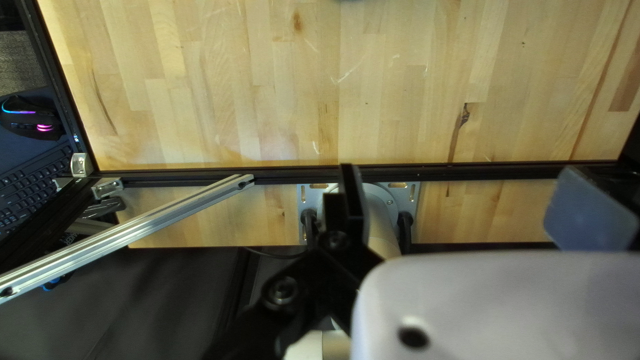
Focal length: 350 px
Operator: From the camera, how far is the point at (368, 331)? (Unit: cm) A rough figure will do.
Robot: 7 cm.
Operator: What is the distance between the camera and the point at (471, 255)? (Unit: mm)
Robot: 80 mm.
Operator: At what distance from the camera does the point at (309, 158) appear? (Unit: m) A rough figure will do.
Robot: 0.50 m.
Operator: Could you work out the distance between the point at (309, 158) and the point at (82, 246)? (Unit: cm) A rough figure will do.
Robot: 29 cm.
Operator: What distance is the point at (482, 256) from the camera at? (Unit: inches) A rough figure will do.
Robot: 3 in.
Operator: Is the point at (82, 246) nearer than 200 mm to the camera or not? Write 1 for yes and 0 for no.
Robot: 0
